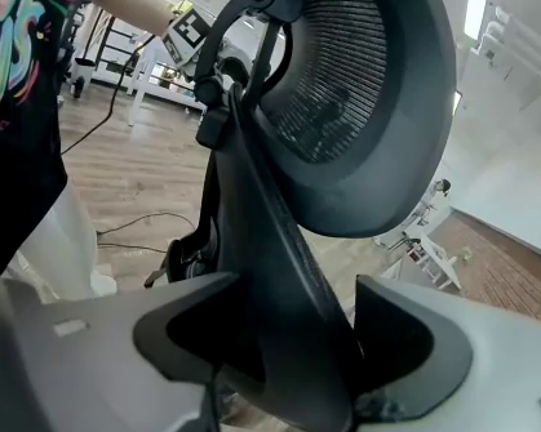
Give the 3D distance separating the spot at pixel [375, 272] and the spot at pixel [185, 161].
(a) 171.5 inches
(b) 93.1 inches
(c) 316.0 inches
(b)
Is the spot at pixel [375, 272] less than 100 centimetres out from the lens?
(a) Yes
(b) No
(b)
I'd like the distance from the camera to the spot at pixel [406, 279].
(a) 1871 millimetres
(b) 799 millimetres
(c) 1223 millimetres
(b)
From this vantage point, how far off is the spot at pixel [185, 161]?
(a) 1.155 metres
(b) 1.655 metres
(b)
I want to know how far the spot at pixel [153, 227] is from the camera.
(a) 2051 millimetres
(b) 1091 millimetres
(b)
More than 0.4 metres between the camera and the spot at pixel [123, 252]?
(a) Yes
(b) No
(a)
